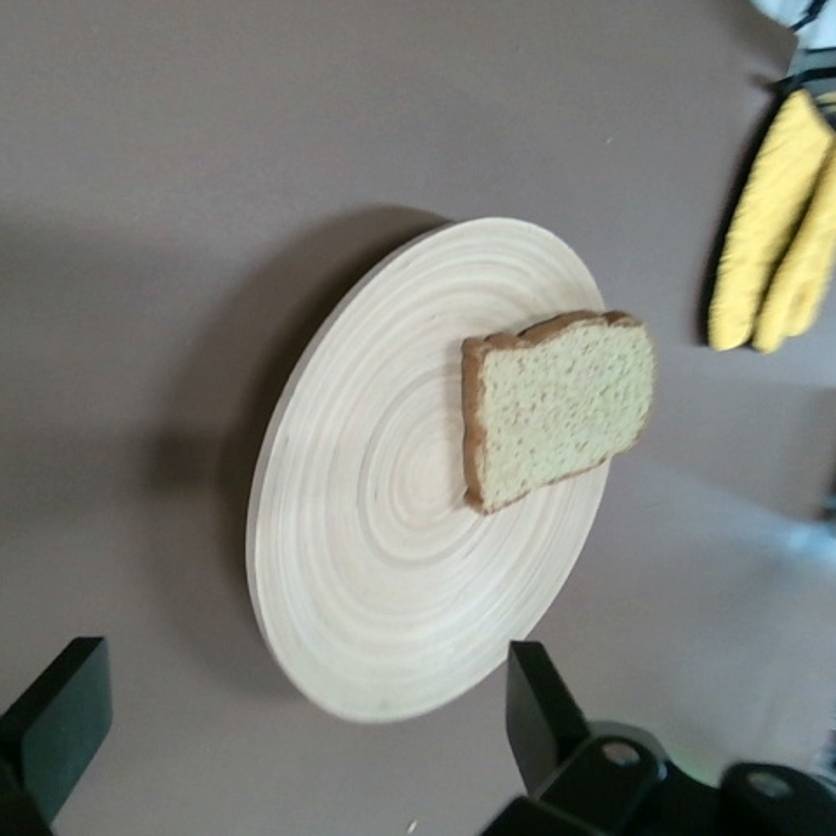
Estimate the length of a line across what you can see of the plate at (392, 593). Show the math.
Real size ≈ 30.4 cm
Opposite edges: (335, 712), (529, 226)
Size in pixels = √((529 − 335)² + (712 − 226)²) = 523 px
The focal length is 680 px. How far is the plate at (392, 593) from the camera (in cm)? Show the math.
Depth = focal length × real size / size in pixels = 680 × 30.4 / 523 = 39.5 cm
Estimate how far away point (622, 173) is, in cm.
49.3
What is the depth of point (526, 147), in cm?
42.4
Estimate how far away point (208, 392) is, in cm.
32.8
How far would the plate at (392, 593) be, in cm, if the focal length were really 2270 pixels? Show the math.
Depth = focal length × real size / size in pixels = 2270 × 30.4 / 523 = 131.9 cm
